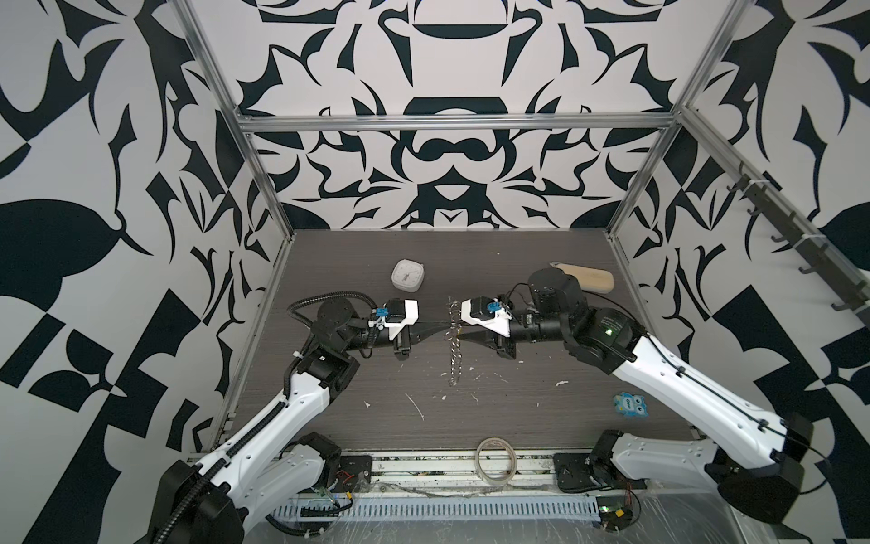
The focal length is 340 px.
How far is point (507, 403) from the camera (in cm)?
86.0
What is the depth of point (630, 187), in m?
1.128
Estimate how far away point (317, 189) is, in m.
1.138
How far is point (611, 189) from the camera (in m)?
1.147
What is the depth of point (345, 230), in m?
1.270
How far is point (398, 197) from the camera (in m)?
1.169
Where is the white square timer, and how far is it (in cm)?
(407, 275), 106.8 cm
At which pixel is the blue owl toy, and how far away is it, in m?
(635, 406), 0.833 m
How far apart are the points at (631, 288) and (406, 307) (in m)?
0.913
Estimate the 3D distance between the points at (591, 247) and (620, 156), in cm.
32.1
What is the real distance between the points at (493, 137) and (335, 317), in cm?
72.9
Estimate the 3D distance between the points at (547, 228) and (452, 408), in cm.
74.3
